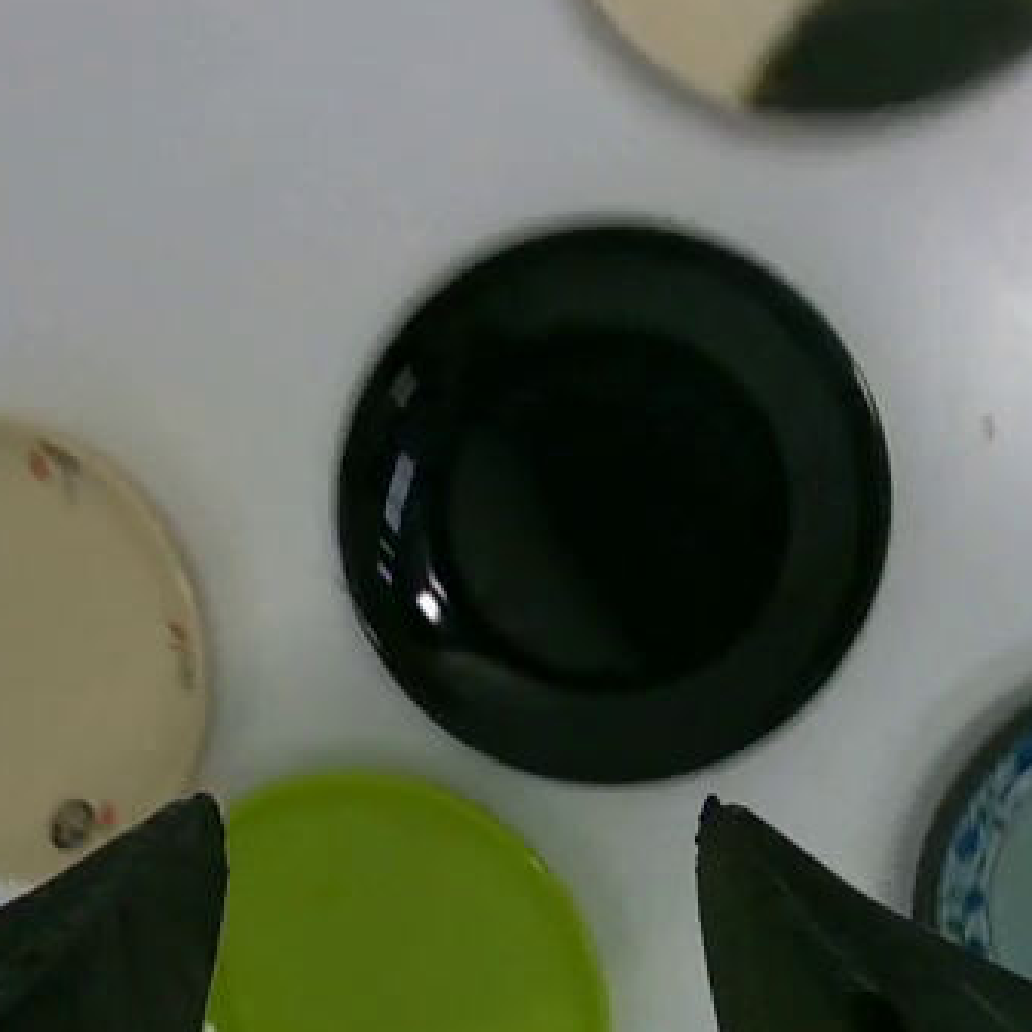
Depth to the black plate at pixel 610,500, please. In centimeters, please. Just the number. 32.7
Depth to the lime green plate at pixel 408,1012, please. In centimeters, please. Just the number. 37.9
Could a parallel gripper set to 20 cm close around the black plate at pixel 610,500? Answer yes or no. yes
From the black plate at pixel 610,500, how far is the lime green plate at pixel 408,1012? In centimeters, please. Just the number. 17.3
